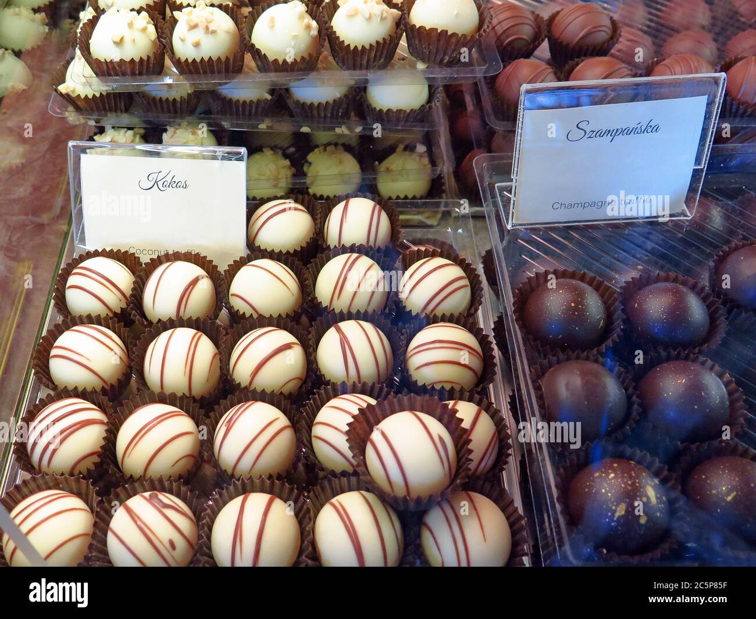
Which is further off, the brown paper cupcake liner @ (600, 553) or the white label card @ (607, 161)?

the white label card

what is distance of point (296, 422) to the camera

approximately 351 mm

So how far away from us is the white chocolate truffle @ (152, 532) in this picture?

approximately 308 mm

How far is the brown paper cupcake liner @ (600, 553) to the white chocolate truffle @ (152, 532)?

approximately 130 mm

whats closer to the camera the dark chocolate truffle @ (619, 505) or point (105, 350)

the dark chocolate truffle @ (619, 505)

